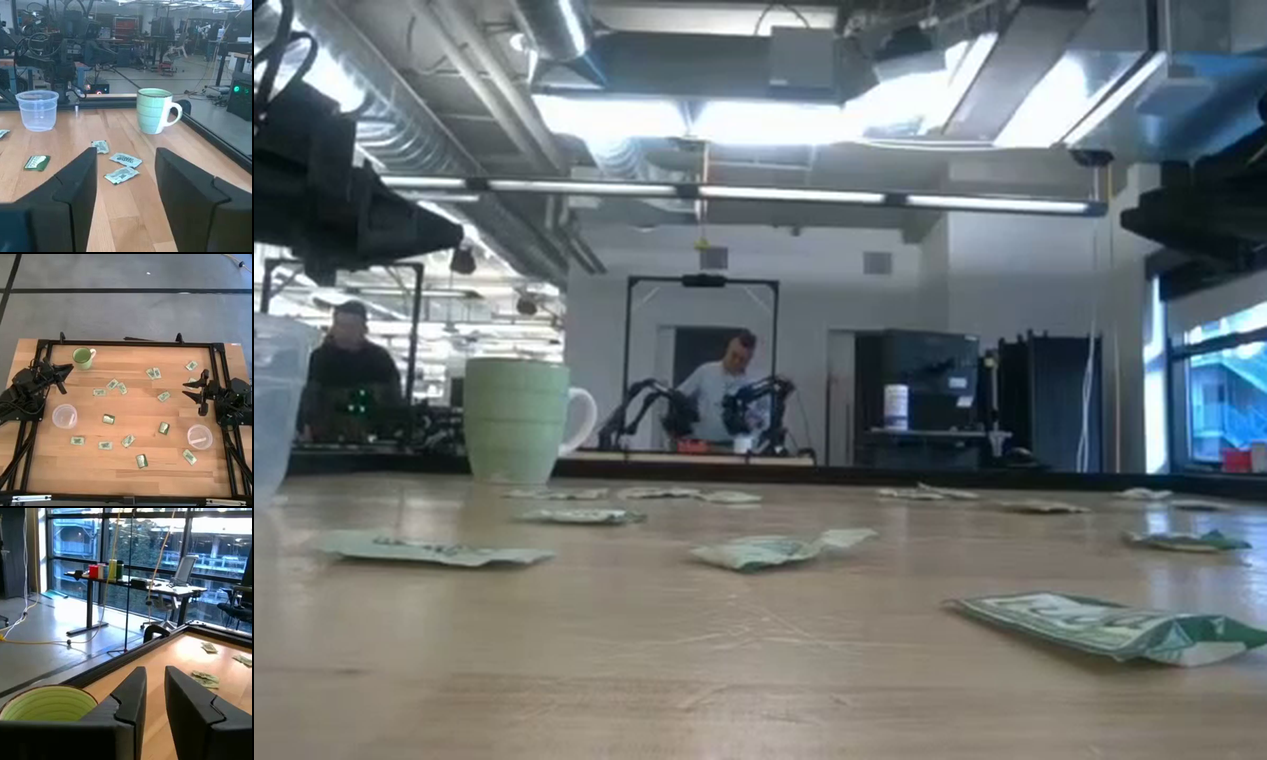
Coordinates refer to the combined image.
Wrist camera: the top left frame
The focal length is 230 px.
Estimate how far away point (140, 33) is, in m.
4.556
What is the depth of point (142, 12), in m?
4.450
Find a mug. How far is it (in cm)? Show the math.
Pixel: (154, 110)
Opposite edges: (136, 111), (183, 111)
Span in pixels = 183 - 136 = 47 px
True span ≈ 11.3 cm
Depth = focal length × true span / span in pixels = 230 × 11.3 / 47 = 55.3 cm
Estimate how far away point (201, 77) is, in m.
4.617
